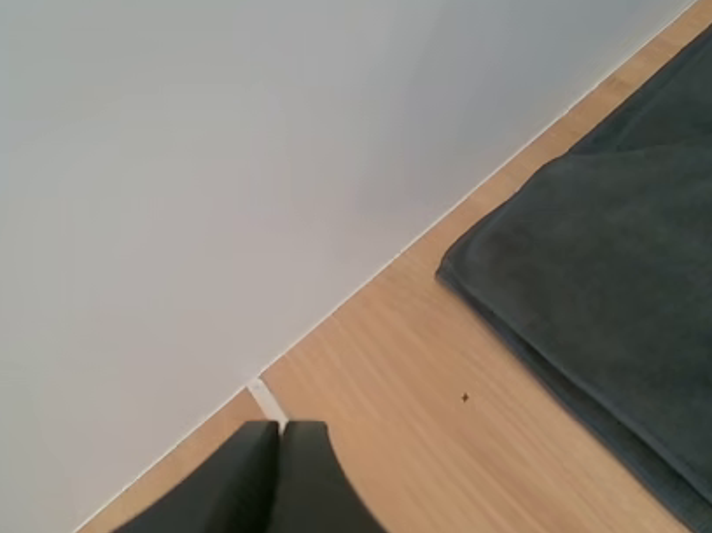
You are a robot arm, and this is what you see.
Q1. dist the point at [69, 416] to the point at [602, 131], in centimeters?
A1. 39.7 cm

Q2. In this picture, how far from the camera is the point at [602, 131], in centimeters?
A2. 47.0 cm

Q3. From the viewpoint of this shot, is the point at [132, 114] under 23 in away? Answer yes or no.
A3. Yes

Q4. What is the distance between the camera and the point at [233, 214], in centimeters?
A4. 38.6 cm

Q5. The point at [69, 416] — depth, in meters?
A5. 0.414 m

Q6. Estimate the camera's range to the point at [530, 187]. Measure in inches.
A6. 18.3 in

